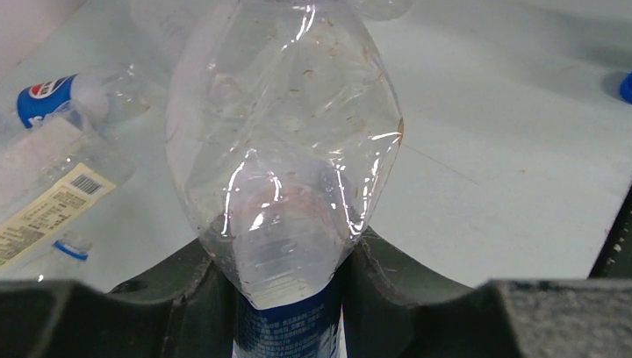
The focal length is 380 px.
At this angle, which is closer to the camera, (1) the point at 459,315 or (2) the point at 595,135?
(1) the point at 459,315

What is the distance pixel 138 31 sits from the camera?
0.496 meters

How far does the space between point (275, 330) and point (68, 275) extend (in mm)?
314

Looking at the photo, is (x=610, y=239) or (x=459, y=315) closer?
(x=459, y=315)

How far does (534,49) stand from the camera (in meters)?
0.372

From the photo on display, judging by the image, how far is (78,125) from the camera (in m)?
0.375

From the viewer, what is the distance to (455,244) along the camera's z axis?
31.0 centimetres

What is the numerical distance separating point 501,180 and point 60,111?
0.442 metres

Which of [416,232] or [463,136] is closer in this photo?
[416,232]

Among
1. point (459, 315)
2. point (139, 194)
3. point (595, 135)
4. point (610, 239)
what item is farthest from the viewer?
point (139, 194)

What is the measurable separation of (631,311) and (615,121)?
0.377 meters

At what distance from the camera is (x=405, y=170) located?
1.126ft

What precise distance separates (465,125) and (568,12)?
0.551 ft

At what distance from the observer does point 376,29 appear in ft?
1.376

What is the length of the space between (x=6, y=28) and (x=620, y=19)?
745mm

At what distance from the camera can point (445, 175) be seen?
1.100ft

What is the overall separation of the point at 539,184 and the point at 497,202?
0.122 feet

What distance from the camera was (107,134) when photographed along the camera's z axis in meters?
0.414

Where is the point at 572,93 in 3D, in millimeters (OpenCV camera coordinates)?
(231, -77, 345)

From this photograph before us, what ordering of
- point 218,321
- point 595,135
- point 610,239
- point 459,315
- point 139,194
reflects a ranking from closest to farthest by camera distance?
point 459,315 < point 218,321 < point 610,239 < point 595,135 < point 139,194

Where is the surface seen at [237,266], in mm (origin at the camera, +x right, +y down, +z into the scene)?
(-18, 20, 87)

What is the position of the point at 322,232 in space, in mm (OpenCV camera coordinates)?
(1, 13, 93)

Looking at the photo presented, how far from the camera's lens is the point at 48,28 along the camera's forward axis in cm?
54.7
